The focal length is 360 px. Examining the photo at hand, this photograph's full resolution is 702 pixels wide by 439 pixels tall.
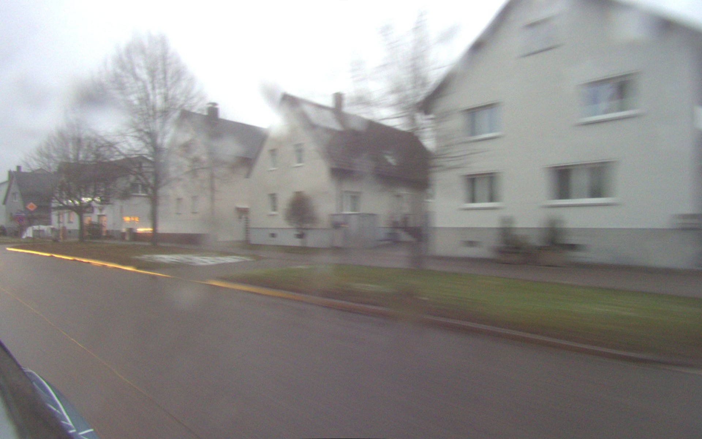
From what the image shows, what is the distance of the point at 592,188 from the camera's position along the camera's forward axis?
39.8 feet

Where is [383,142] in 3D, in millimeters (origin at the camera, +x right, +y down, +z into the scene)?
(1020, -1982, 9890)

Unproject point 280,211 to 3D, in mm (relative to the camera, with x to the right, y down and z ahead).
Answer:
(-4102, -418, 23112)

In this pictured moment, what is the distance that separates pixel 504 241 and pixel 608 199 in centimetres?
348

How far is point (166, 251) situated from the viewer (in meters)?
17.9

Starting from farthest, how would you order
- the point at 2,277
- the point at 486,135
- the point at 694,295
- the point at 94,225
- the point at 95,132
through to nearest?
the point at 94,225 → the point at 95,132 → the point at 486,135 → the point at 2,277 → the point at 694,295

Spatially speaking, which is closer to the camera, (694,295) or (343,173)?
(694,295)

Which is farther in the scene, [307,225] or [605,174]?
[307,225]

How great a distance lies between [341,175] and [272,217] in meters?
5.60

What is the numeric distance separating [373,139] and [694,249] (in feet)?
31.8

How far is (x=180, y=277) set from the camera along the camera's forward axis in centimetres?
1068

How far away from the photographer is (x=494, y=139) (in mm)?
14131

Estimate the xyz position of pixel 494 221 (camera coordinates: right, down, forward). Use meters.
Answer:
(5.80, 0.11, 14.17)

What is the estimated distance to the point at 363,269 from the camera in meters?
10.1

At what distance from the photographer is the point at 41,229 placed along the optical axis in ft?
138

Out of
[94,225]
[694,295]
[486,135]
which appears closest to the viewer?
[694,295]

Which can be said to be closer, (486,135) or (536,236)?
(536,236)

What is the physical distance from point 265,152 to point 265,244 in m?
5.92

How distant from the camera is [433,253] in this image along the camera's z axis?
52.3ft

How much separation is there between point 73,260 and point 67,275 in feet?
23.0

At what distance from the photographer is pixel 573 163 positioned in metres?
12.6

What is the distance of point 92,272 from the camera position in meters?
12.0

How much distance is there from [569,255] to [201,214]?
989 inches
